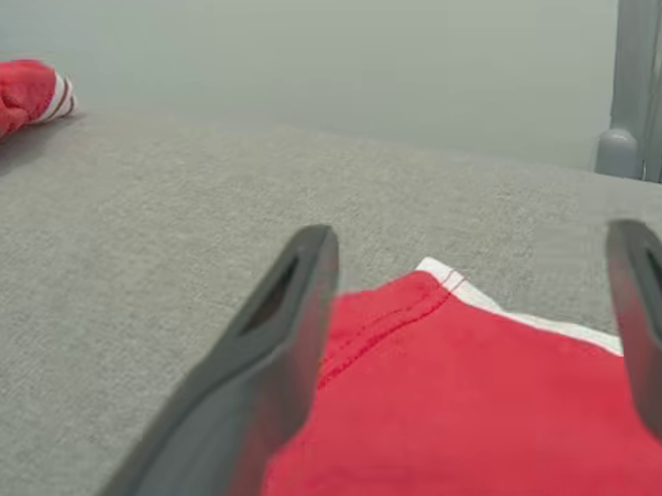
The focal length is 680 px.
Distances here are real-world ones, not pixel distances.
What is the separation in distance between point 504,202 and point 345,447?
0.209 meters

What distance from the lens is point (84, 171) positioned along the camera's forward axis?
445mm

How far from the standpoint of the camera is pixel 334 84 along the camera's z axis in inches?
30.90

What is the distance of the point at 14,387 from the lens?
30.0 cm

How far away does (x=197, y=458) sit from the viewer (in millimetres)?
74

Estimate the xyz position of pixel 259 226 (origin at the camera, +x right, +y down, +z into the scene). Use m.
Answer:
(-0.036, -0.012, 0.363)

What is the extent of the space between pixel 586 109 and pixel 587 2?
4.36 inches

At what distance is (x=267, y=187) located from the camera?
394 mm

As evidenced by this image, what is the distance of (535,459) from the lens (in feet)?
0.544

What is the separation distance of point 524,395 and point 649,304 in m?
0.106

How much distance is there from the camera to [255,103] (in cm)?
87.1

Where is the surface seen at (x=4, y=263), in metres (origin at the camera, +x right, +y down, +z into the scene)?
(-0.162, 0.007, 0.372)

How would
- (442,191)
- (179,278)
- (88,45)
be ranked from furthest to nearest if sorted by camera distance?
1. (88,45)
2. (442,191)
3. (179,278)

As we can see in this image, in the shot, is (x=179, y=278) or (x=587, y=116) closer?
(x=179, y=278)

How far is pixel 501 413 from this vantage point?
17.9 cm

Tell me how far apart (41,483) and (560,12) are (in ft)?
1.781

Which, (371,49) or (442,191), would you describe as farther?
(371,49)
